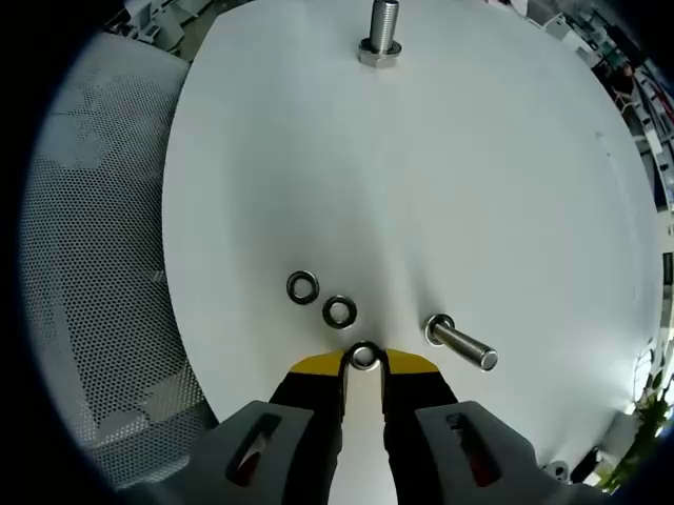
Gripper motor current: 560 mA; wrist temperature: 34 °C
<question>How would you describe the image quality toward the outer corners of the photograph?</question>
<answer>The corners are darkened by heavy black vignetting, as is typical of a wide-angle lens.</answer>
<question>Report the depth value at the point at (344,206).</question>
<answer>Depth: 127 millimeters.</answer>
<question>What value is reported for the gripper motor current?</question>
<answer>560 mA</answer>
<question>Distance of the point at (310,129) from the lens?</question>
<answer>The camera is 132 millimeters from the point at (310,129).</answer>
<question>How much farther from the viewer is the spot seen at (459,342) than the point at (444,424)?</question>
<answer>The gap is 37 millimeters.</answer>
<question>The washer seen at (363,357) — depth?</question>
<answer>Close to 118 millimeters.</answer>
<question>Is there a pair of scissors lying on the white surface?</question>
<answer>No, there is not.</answer>
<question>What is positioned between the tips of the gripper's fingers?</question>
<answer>A small metal ring.</answer>
